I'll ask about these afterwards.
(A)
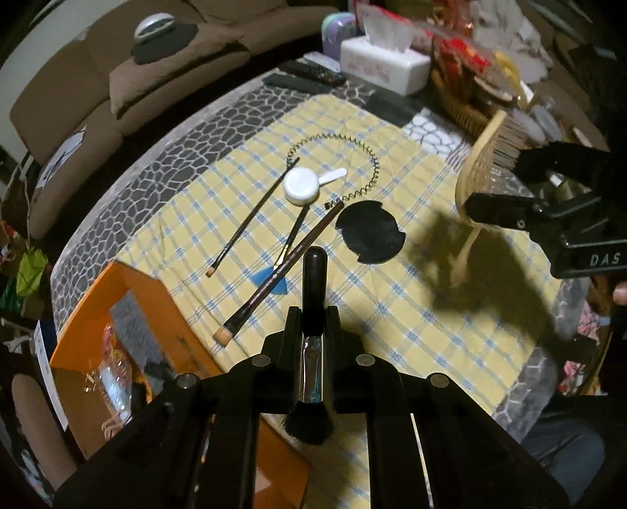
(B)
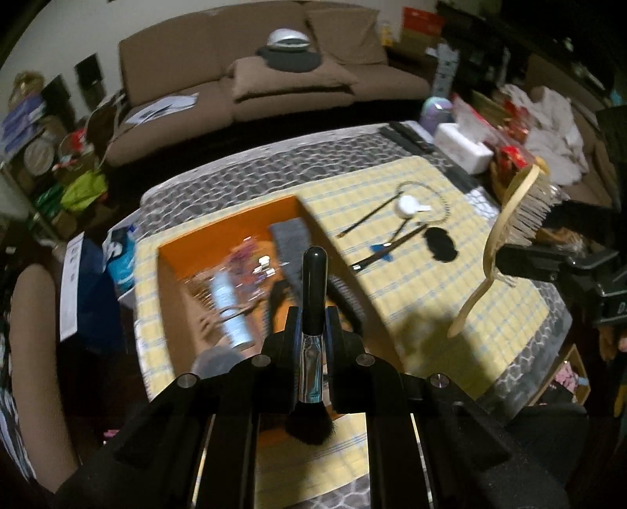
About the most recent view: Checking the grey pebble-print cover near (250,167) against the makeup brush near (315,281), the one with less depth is the makeup brush.
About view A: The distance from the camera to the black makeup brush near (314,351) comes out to 12.1 cm.
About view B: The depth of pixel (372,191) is 51.1 cm.
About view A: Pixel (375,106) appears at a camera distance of 37.7 cm.
